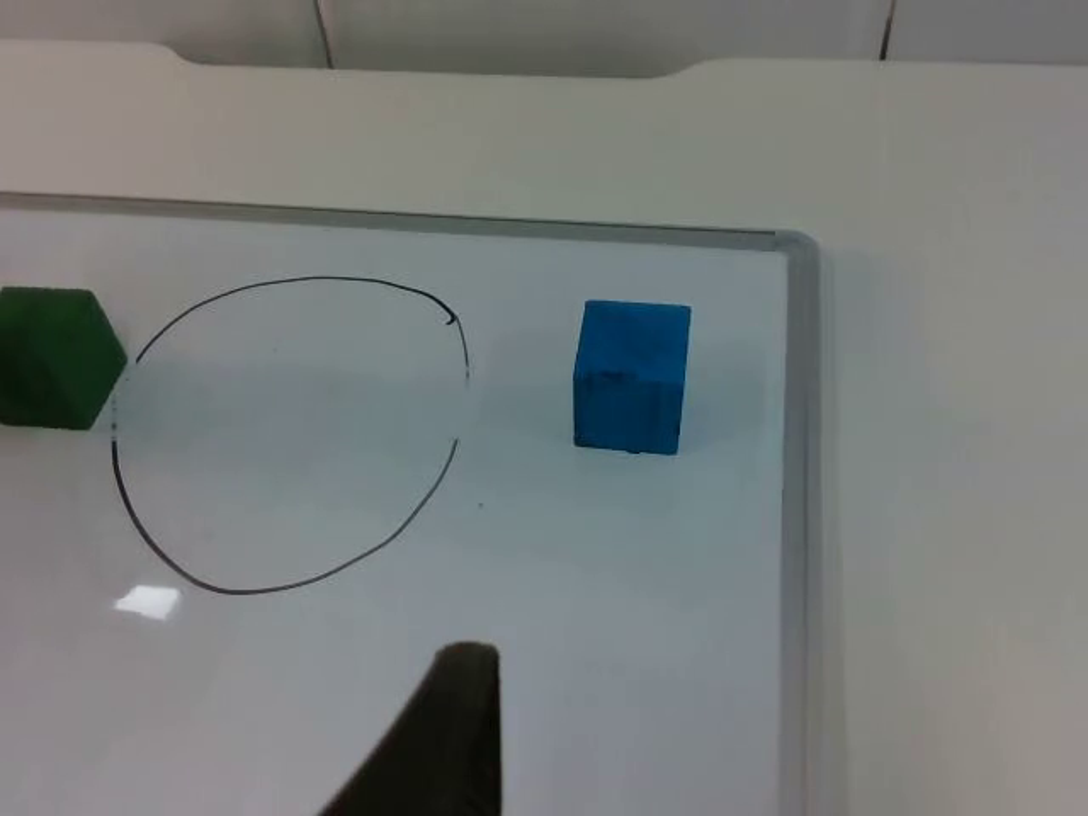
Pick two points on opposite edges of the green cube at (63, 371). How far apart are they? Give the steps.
Physical size ~ 6.8 cm
Opposite edges: (63, 289), (63, 429)
Size in the image = 429 - 289 = 140 px
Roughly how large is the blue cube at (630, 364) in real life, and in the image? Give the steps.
Physical size ~ 6.8 cm
Opposite edges: (623, 450), (636, 303)
Size in the image = sqrt((636 - 623)**2 + (450 - 303)**2) = 148 px
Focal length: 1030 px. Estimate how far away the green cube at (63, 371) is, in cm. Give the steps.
Depth = focal length * physical size / size in the image = 1030 * 6.8 / 140 = 50.0 cm
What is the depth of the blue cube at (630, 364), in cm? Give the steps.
Depth = focal length * physical size / size in the image = 1030 * 6.8 / 148 = 47.3 cm
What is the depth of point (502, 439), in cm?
49.0
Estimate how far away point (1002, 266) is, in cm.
55.4
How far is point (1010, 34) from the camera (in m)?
0.69
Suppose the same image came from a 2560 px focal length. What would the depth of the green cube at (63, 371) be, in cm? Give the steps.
Depth = focal length * physical size / size in the image = 2560 * 6.8 / 140 = 124.3 cm
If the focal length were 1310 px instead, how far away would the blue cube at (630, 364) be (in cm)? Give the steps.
Depth = focal length * physical size / size in the image = 1310 * 6.8 / 148 = 60.2 cm
